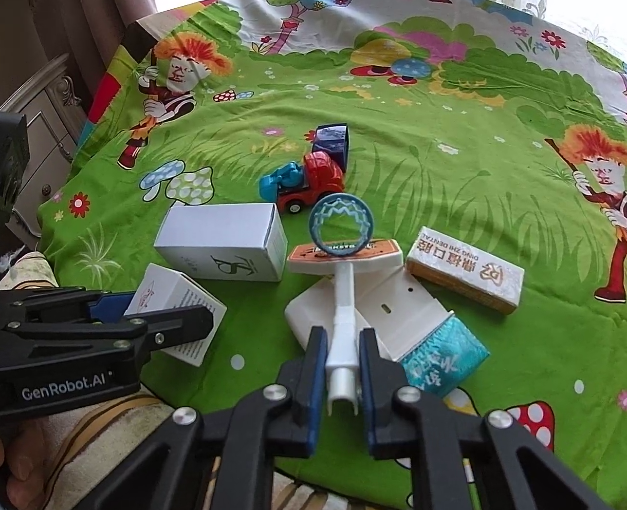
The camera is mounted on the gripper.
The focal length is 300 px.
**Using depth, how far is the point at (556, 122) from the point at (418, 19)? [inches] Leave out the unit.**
10.6

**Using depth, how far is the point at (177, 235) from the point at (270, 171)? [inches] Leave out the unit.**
4.6

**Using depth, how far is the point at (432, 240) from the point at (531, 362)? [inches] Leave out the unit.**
4.2

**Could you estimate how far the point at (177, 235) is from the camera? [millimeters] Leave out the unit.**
186

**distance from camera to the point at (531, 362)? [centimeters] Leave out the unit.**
14.5

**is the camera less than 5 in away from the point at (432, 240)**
No

